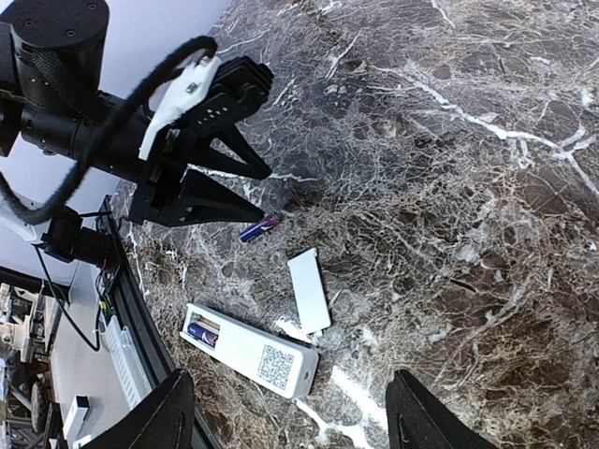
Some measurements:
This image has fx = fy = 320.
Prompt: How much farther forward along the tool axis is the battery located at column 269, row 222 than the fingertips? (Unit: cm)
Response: roughly 18.7 centimeters

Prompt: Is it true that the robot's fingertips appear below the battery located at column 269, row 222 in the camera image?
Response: yes

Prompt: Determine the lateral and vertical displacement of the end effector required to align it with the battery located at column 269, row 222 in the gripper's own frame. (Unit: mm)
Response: 19 millimeters left, 28 millimeters down

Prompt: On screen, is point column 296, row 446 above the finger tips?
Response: no

